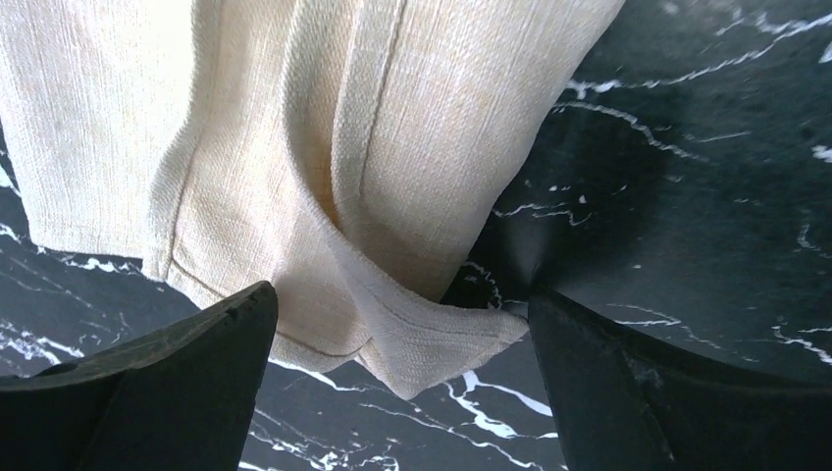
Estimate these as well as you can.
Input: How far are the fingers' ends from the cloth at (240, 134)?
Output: approximately 73 mm
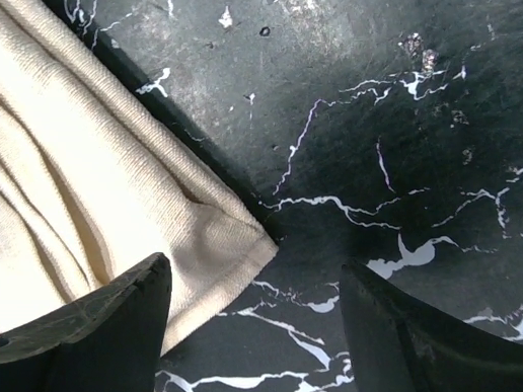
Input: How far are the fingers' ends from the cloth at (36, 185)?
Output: approximately 96 mm
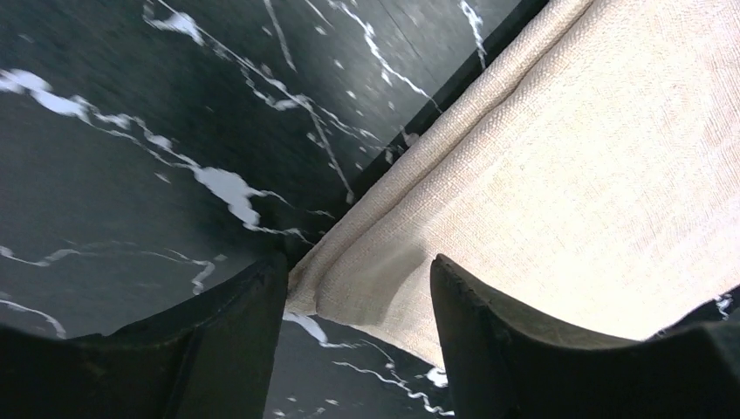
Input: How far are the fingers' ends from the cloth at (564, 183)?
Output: approximately 97 mm
